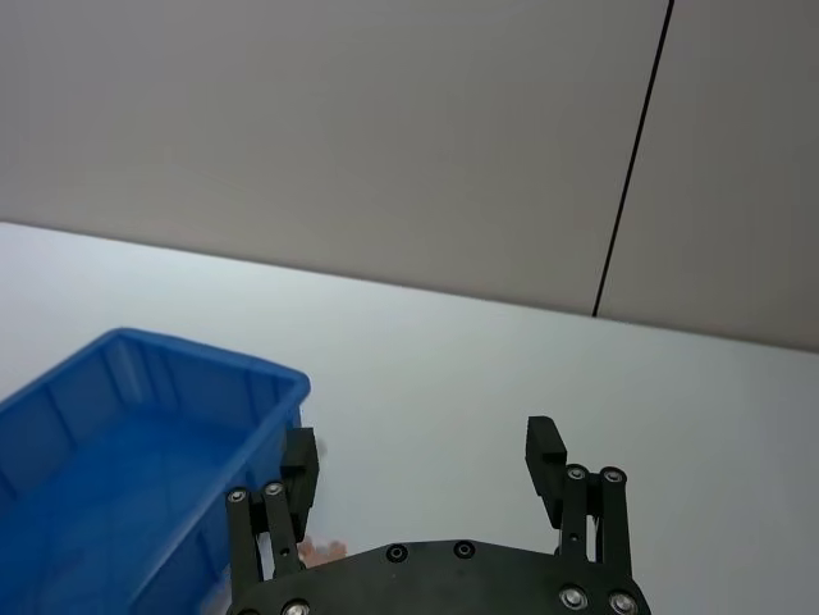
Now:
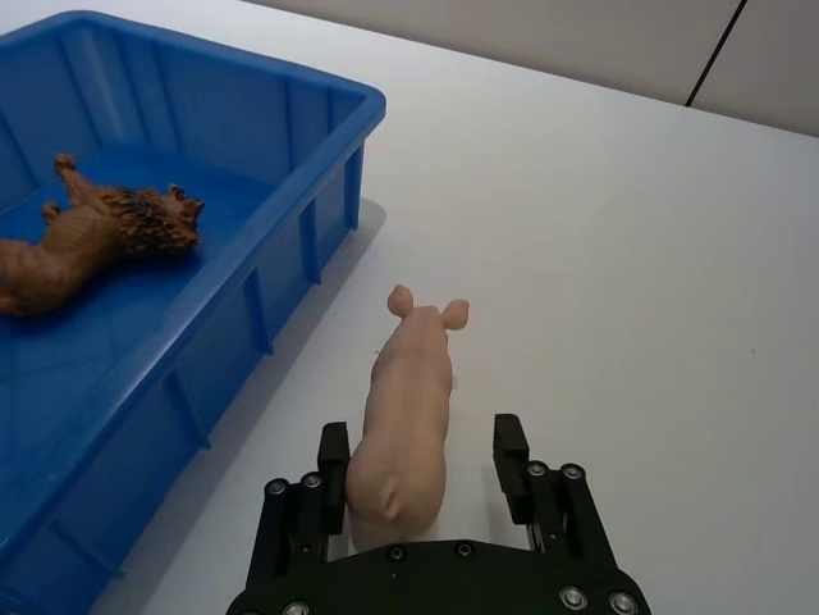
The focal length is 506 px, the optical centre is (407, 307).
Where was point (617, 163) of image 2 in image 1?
[523, 380]
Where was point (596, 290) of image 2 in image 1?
[487, 504]
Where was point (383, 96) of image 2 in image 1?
[308, 381]
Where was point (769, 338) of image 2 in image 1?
hidden
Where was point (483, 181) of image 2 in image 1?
[409, 409]
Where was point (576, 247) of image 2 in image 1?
[476, 465]
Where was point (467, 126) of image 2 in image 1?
[404, 358]
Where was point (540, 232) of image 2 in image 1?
[448, 453]
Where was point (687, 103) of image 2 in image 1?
[593, 312]
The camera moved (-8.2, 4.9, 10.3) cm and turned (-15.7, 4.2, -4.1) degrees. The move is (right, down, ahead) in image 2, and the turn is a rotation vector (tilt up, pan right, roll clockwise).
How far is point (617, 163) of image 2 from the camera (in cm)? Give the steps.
In image 1: (523, 380)
Lens distortion: small
Corrected for the turn = (523, 380) rotated by (15.7, -4.2, 4.1) degrees = (484, 247)
Parallax in x = 484 − 617 = -133 px
Pixels from centre = 484 − 407 = 77 px
Depth = (focal length × move right − pixels from centre × move ahead) / parallax = (506 × (-8.2) − 77 × 10.3) / (-133) = (-4149.2 − 793.1) / (-133) = -4942.3 / (-133) = 37.2 cm
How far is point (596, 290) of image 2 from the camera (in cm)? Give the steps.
In image 1: (487, 504)
Lens distortion: small
Corrected for the turn = (487, 504) rotated by (15.7, -4.2, 4.1) degrees = (437, 359)
Parallax in x = 437 − 596 = -159 px
Pixels from centre = 437 − 407 = 30 px
Depth = (focal length × move right − pixels from centre × move ahead) / parallax = (506 × (-8.2) − 30 × 10.3) / (-159) = (-4149.2 − 309) / (-159) = -4458.2 / (-159) = 28.0 cm
